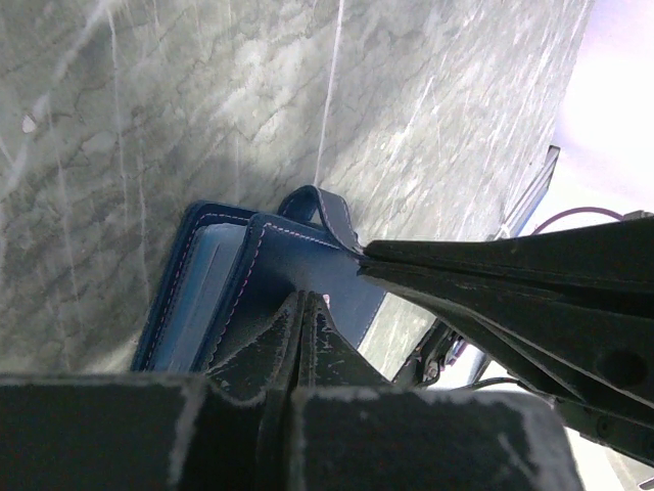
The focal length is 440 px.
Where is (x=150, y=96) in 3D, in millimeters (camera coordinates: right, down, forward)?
(-42, -36, 105)

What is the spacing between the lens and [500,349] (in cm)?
15.0

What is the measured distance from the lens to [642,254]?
98 millimetres

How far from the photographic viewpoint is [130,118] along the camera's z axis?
0.338 feet

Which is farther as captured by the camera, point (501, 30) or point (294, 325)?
point (501, 30)

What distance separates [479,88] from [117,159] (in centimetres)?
24.0

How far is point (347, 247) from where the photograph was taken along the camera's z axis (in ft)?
0.502

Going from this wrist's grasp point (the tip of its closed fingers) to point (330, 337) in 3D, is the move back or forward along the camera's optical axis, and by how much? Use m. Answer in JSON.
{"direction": "back", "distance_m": 0.048}

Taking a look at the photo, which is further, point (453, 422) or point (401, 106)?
point (401, 106)

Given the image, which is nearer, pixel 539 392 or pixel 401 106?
pixel 539 392

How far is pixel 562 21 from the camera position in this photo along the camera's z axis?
374 millimetres

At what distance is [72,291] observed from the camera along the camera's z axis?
4.28 inches

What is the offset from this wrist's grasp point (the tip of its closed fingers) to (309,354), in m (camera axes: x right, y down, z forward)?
(0.003, 0.004, -0.059)

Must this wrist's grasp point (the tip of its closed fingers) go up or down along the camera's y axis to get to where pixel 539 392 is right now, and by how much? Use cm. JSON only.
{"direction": "down", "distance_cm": 3.3}

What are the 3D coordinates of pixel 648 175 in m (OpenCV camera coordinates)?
(0.411, -0.089, 0.560)

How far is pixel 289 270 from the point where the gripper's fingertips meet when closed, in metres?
0.016

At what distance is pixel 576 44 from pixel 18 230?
1.714 feet

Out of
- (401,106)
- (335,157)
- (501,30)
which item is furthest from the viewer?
(501,30)

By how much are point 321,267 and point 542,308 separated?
0.071 m

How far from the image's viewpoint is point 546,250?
0.371 feet

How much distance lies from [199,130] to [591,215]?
66.8 cm

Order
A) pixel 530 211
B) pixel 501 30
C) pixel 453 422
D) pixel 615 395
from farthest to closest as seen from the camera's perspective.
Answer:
pixel 530 211 > pixel 501 30 > pixel 615 395 > pixel 453 422

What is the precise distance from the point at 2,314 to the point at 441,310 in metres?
0.125

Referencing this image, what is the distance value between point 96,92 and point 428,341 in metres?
0.396

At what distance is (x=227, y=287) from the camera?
0.399 ft

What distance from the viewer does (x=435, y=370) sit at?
46.0 cm

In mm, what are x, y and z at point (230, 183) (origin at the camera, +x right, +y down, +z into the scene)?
(-30, -19, 137)
